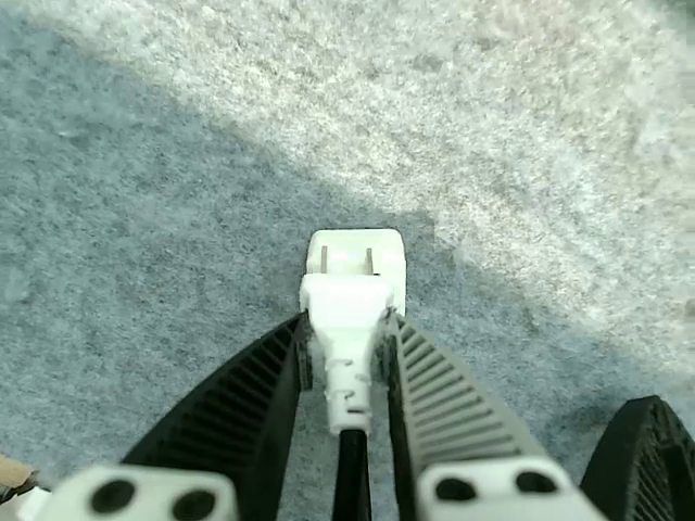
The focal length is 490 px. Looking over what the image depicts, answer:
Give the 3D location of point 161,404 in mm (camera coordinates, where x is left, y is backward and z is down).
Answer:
(75, -198, 57)

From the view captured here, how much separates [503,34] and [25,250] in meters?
0.166

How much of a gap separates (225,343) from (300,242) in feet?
0.169

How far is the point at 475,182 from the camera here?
148 millimetres

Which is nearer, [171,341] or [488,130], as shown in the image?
[488,130]

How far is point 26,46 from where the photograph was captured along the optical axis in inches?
5.41

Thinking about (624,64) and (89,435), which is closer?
(624,64)

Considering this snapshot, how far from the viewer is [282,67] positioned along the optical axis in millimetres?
136

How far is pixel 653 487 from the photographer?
5.51 inches

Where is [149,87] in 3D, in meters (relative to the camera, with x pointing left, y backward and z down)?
(0.057, -0.141, -0.050)

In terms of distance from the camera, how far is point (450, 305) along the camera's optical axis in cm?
16.8

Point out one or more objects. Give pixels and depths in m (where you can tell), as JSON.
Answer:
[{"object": "cord", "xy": [350, 478]}, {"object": "carpet", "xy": [521, 130], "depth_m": 0.140}, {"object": "plug", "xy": [350, 284], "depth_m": 0.131}]

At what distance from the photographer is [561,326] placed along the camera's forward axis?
0.554ft

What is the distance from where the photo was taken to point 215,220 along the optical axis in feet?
0.521

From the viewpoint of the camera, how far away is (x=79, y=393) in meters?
0.198

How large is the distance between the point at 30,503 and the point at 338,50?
23.6 centimetres

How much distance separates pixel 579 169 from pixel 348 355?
8.6 cm

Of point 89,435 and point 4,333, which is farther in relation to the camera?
point 89,435
